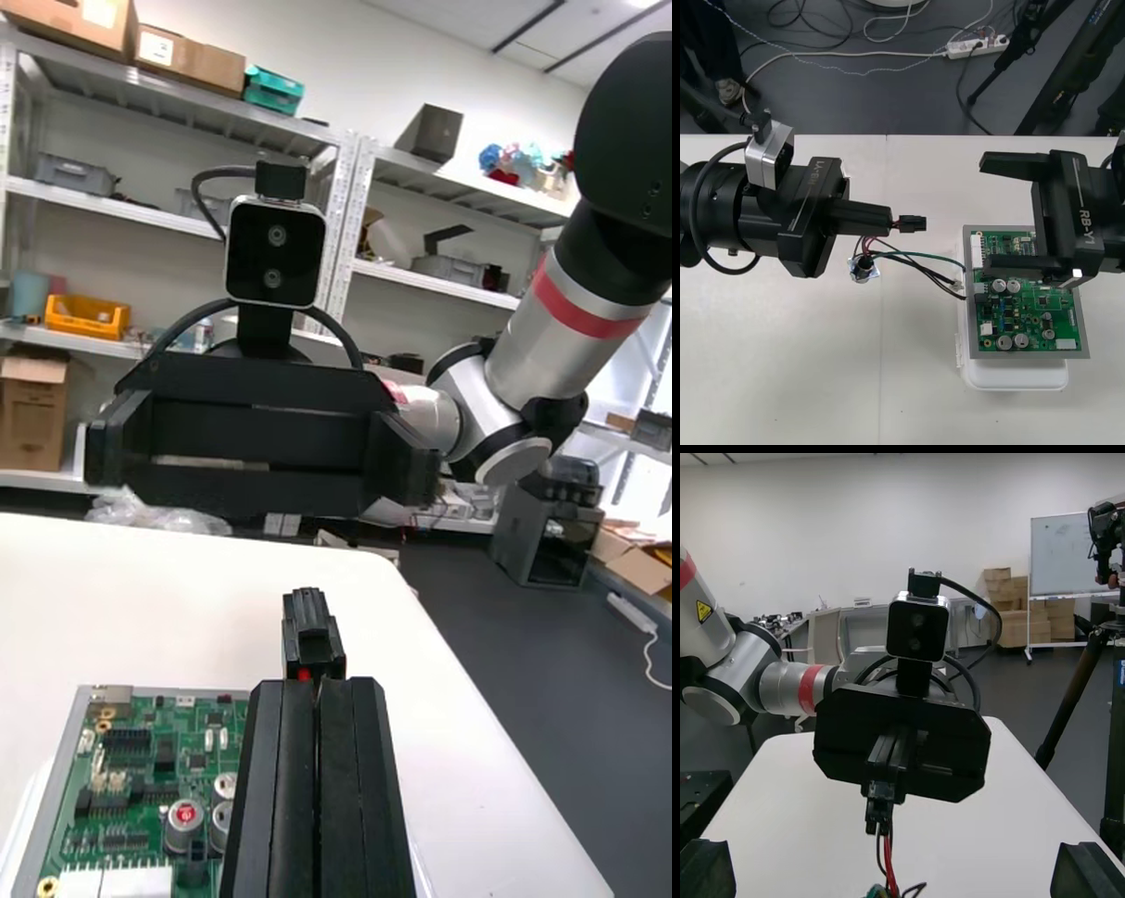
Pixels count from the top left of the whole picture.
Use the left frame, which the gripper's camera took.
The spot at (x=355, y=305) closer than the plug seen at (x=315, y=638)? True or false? False
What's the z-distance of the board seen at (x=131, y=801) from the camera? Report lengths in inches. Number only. 11.9
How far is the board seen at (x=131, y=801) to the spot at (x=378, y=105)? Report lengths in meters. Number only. 3.036
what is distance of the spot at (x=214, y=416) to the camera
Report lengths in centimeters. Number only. 22.3
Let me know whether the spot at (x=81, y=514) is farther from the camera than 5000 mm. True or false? False
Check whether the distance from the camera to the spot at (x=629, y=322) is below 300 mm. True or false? False
